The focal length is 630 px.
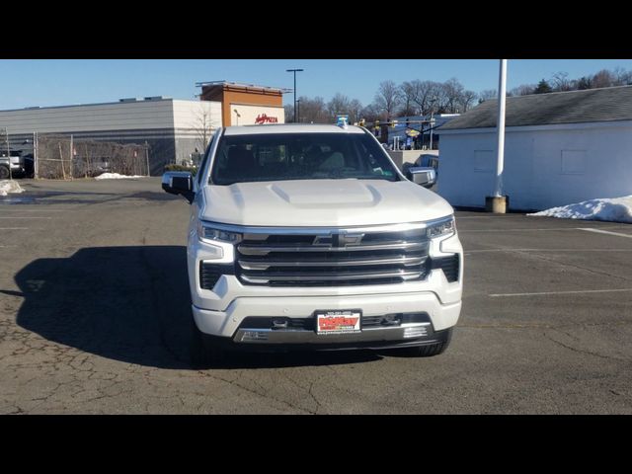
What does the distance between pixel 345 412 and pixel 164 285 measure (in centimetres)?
464

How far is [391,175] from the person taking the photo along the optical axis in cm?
614

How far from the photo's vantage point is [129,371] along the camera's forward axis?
202 inches

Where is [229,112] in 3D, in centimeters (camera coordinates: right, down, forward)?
(-741, -1071, 5438)

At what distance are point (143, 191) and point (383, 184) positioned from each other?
25294mm

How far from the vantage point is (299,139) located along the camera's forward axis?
6.43 m

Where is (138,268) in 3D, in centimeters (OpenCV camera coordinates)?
(-269, 47, 964)

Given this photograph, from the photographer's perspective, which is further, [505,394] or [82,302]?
[82,302]

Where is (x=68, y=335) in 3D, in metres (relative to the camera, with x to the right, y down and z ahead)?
(-2.41, 0.96, 6.19)

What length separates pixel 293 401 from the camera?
4492 millimetres

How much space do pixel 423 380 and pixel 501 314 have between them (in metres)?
2.39

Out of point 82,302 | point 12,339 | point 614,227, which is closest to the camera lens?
point 12,339

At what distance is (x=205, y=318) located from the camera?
4.58 meters

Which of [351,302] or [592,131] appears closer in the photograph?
[351,302]

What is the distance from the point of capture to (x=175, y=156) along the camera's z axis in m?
49.0

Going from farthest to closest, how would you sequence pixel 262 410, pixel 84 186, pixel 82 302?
1. pixel 84 186
2. pixel 82 302
3. pixel 262 410

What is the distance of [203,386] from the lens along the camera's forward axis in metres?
4.77

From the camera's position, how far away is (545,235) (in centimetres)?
1402

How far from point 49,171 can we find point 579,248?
33.4 meters

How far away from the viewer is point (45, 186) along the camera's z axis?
31141 mm

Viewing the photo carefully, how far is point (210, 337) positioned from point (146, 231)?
1006cm

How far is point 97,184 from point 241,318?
31.7 metres
